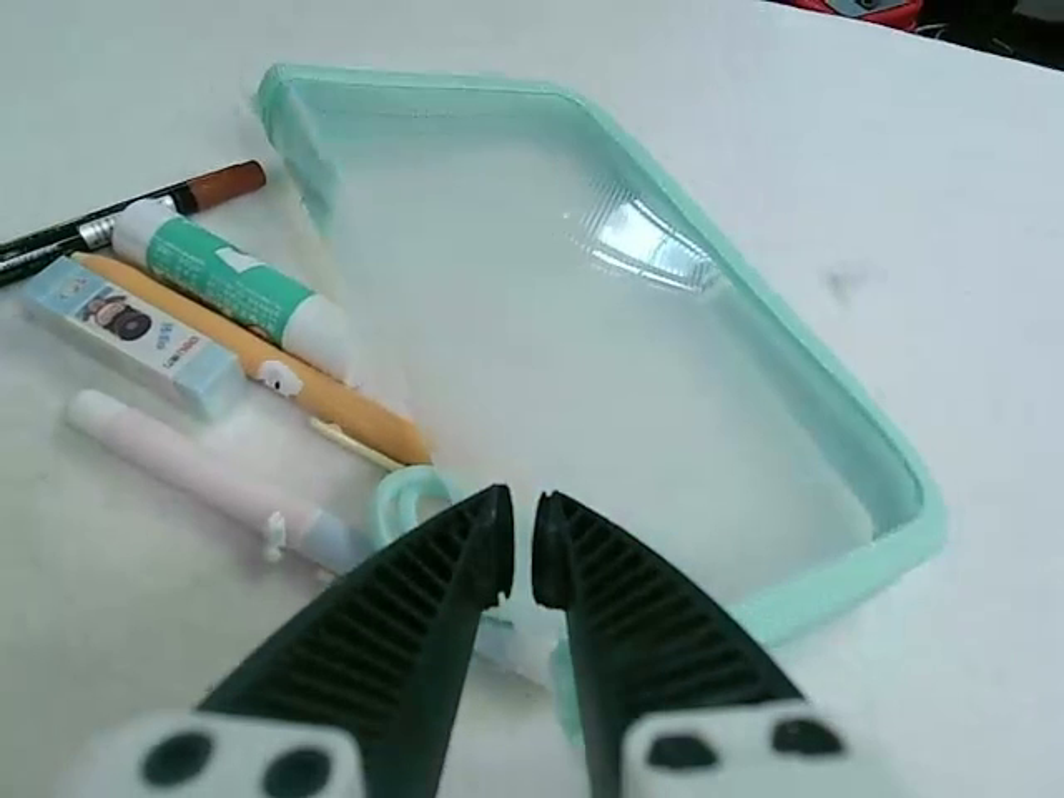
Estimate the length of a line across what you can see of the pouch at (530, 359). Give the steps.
Actual span ≈ 24.0 cm
Endpoints: (269, 71), (784, 639)
Span in pixels = √((784 − 269)² + (639 − 71)²) = 767 px
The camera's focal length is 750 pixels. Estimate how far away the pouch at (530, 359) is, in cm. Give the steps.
Depth = focal length × actual span ÷ span in pixels = 750 × 24.0 ÷ 767 = 23.5 cm
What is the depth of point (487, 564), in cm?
12.3
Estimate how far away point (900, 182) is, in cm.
32.3
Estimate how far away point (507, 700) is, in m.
0.18
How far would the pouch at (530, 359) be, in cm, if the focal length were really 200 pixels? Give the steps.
Depth = focal length × actual span ÷ span in pixels = 200 × 24.0 ÷ 767 = 6.3 cm
